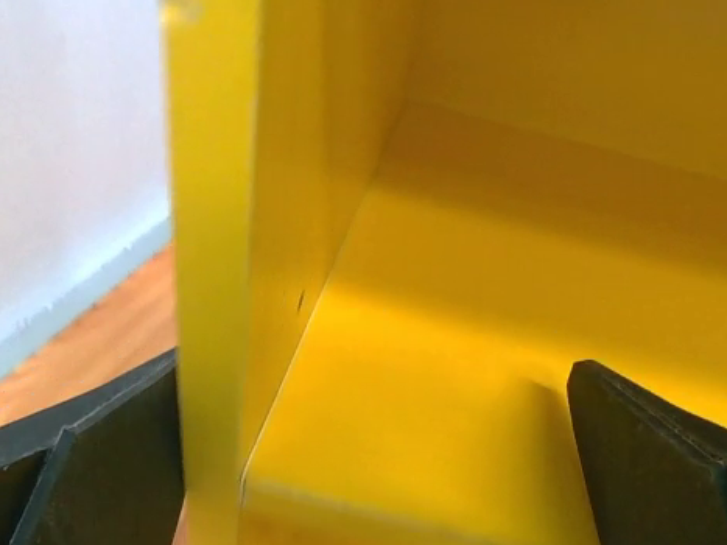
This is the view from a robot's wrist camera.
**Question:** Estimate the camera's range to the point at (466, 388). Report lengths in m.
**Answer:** 0.152 m.

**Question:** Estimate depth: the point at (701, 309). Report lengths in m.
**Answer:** 0.192 m.

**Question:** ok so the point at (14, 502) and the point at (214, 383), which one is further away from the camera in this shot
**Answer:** The point at (214, 383).

